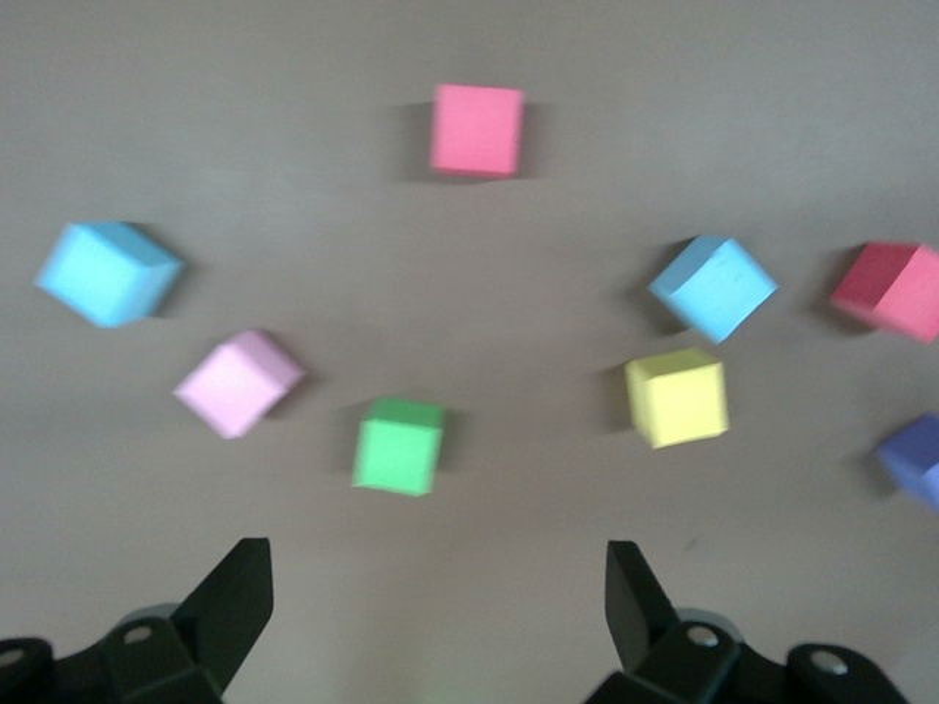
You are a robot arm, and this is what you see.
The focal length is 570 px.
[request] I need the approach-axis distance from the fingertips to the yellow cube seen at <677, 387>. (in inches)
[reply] 12.3 inches
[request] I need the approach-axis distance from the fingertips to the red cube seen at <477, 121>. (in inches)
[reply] 10.8 inches
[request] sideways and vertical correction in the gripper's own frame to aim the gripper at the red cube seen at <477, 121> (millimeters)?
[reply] 12 millimeters to the right and 214 millimeters up
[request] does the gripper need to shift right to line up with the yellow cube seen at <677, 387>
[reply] yep
